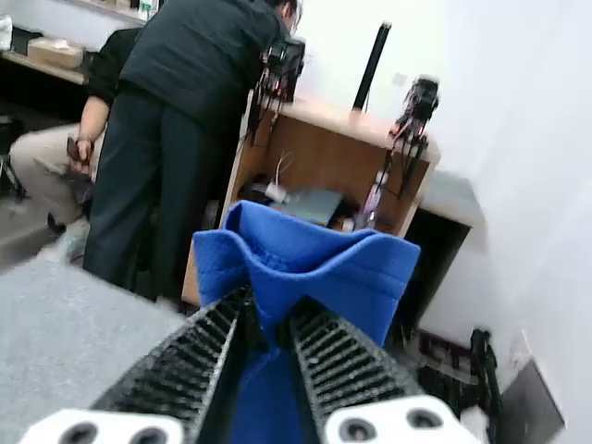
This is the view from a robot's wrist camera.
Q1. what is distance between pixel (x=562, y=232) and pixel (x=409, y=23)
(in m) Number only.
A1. 0.93

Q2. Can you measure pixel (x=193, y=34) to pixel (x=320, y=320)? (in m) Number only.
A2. 1.17

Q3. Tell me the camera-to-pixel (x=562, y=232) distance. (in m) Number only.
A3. 1.28

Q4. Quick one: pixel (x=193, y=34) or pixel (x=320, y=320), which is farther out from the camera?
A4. pixel (x=193, y=34)

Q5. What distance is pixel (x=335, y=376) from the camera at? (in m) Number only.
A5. 0.09

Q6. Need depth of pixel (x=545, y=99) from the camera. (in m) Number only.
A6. 1.49

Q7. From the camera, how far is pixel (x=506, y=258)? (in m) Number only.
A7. 1.51

